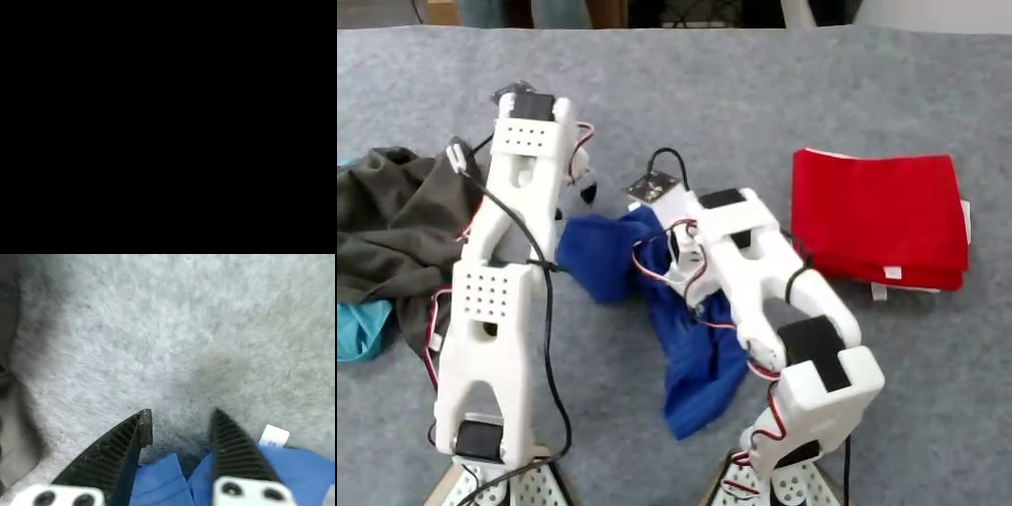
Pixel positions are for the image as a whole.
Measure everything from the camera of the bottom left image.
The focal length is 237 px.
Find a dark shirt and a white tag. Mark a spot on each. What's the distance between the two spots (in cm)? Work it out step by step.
Dark shirt: at (8, 427), depth ≈ 15.1 cm
White tag: at (274, 436), depth ≈ 15.2 cm
Difference across the image ≈ 16.9 cm
Depth difference = 15.2 - 15.1 = 0.1 cm
Distance = √(difference across the image² + depth difference²) = √(16.9² + 0.1²) = 16.9 cm
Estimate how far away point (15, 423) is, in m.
0.149
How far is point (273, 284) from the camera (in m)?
0.113
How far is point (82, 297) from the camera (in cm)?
11.6
